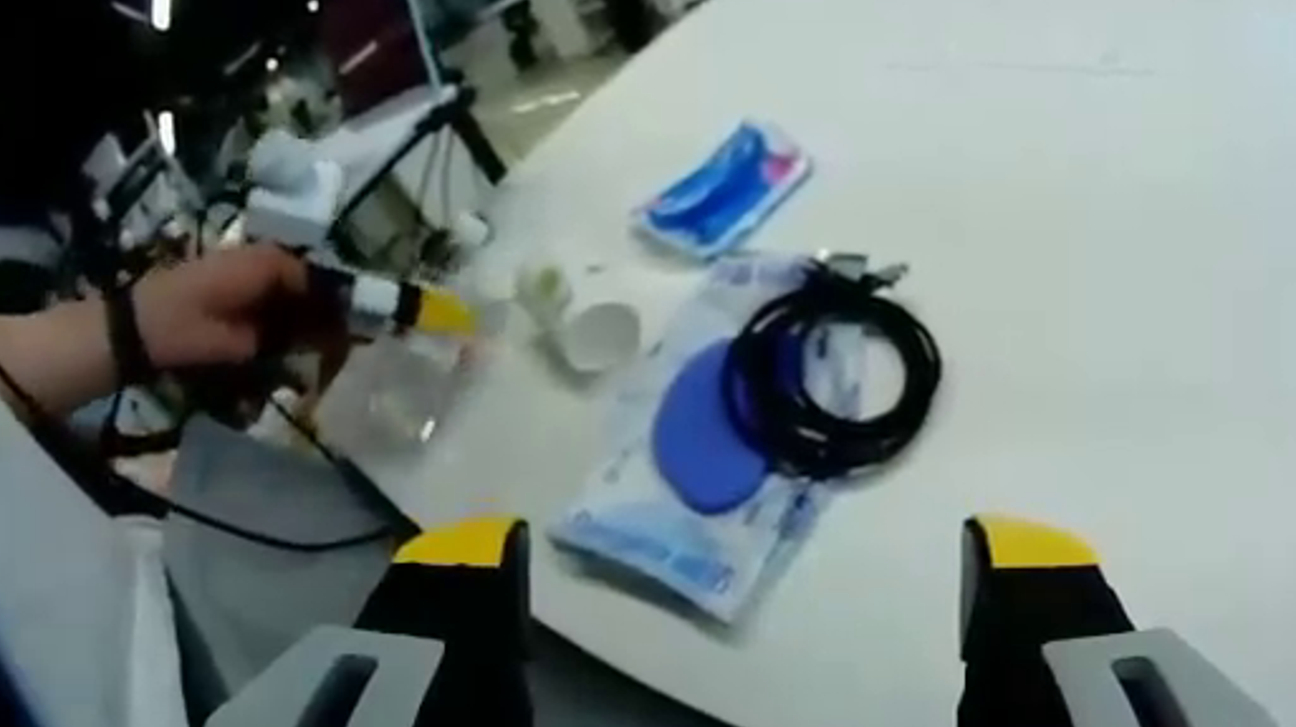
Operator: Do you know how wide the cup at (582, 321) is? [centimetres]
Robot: 5.4 cm.
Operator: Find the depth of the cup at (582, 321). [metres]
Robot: 0.313 m.
